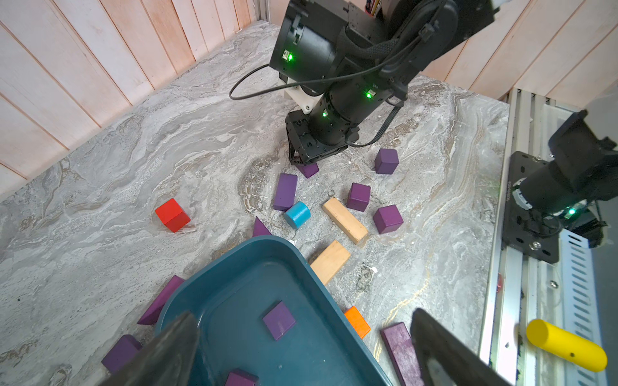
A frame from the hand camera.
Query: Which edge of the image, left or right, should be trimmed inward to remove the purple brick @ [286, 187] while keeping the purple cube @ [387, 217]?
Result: left
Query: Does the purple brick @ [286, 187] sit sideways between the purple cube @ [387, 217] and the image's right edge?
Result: no
